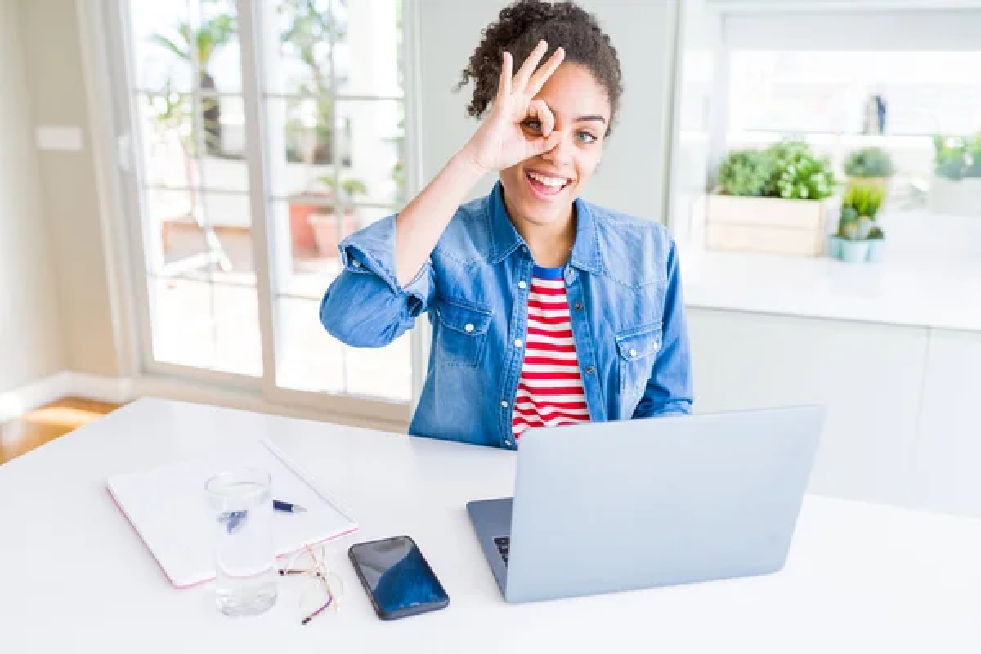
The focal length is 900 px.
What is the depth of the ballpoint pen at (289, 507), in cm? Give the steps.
Edges: (272, 503), (306, 511)
Physical size across the line of sight ≈ 4.6 cm
Apparent size = √((306 - 272)² + (511 - 503)²) = 35 px
Distance = focal length · physical size / apparent size = 900 · 4.6 / 35 = 118.3 cm
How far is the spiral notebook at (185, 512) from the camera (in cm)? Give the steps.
Edges: (106, 482), (358, 525)
Physical size across the line of sight ≈ 33.9 cm
Apparent size = √((358 - 106)² + (525 - 482)²) = 256 px
Distance = focal length · physical size / apparent size = 900 · 33.9 / 256 = 119.2 cm
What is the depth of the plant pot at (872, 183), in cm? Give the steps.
Edges: (848, 184), (891, 185)
Physical size across the line of sight ≈ 13.1 cm
Apparent size = √((891 - 848)² + (185 - 184)²) = 43 px
Distance = focal length · physical size / apparent size = 900 · 13.1 / 43 = 274.2 cm
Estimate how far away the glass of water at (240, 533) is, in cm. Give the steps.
Edges: (236, 470), (252, 616)
Physical size across the line of sight ≈ 16.6 cm
Apparent size = √((252 - 236)² + (616 - 470)²) = 147 px
Distance = focal length · physical size / apparent size = 900 · 16.6 / 147 = 101.6 cm
